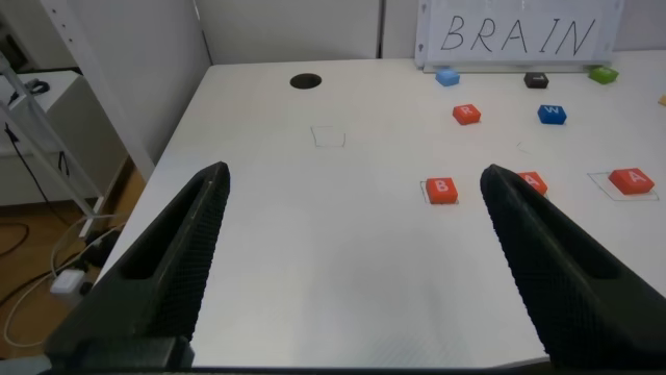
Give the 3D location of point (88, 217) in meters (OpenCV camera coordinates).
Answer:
(-0.894, 0.116, 1.252)

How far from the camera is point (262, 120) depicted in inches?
21.09

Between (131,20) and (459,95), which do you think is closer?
(131,20)

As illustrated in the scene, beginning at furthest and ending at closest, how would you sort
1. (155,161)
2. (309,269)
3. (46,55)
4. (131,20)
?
1. (46,55)
2. (155,161)
3. (131,20)
4. (309,269)

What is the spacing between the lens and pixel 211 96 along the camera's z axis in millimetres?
595

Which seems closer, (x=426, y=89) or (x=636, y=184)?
(x=636, y=184)

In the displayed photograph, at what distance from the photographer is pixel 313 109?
0.55 meters

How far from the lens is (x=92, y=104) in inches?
50.69

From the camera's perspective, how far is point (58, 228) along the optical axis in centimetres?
131.8

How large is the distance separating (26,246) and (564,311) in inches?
67.29

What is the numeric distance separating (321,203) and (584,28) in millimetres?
578

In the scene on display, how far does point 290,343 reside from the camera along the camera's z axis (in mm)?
293

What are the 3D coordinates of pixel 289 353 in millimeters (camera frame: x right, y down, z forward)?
(-32, 143, 287)

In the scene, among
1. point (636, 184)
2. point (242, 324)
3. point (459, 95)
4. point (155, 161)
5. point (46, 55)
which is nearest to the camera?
point (242, 324)

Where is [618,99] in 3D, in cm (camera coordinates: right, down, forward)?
(47.6, -14.1, 54.2)

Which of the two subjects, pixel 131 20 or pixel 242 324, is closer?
pixel 242 324

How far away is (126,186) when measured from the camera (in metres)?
1.50

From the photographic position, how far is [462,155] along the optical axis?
1.511ft

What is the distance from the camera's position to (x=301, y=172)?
0.45m

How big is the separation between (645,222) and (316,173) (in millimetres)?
381

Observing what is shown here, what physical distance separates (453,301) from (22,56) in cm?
299.4

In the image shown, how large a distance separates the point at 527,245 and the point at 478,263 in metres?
0.27

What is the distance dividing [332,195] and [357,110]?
189mm
